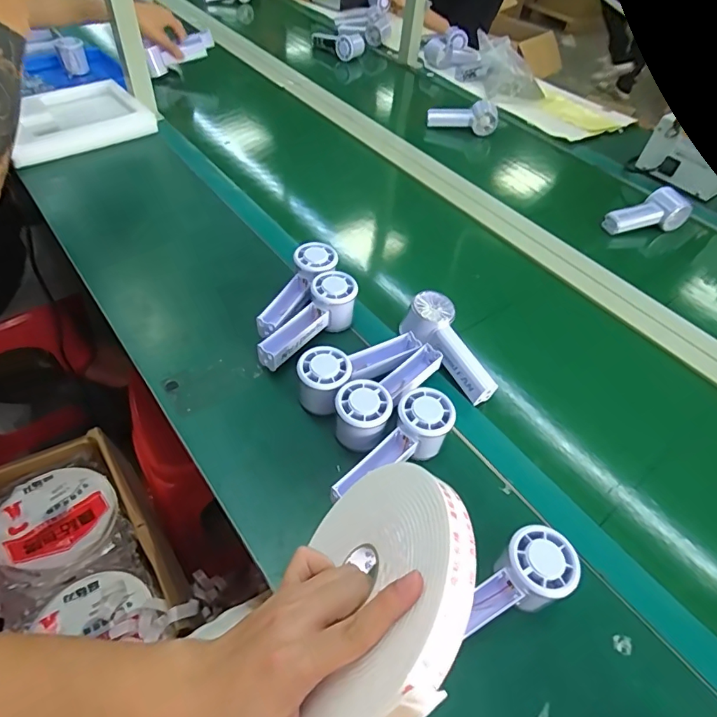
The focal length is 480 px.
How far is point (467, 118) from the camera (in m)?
1.05
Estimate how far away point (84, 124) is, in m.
0.87
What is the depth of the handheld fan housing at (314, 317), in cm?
59.5
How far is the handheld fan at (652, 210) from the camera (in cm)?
85.3
